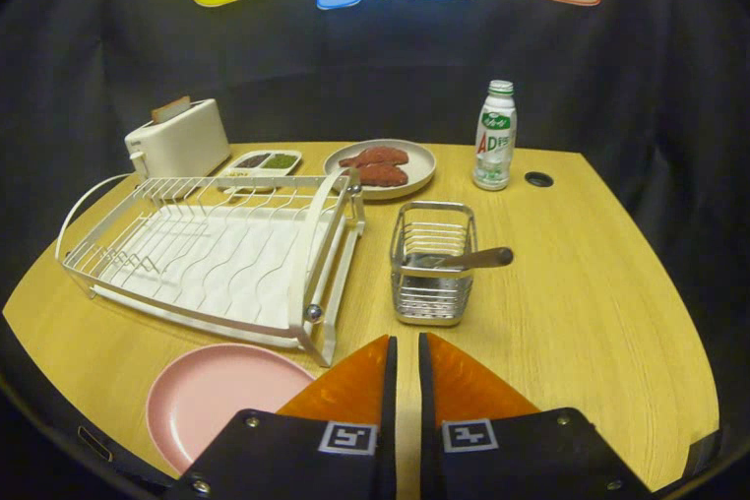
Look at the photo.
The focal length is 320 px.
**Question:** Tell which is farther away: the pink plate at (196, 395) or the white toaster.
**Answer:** the white toaster

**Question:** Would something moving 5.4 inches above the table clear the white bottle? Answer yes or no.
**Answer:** No.

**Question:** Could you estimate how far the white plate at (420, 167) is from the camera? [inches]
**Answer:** It's about 22.4 inches away.

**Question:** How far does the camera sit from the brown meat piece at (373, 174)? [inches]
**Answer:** About 21.0 inches.

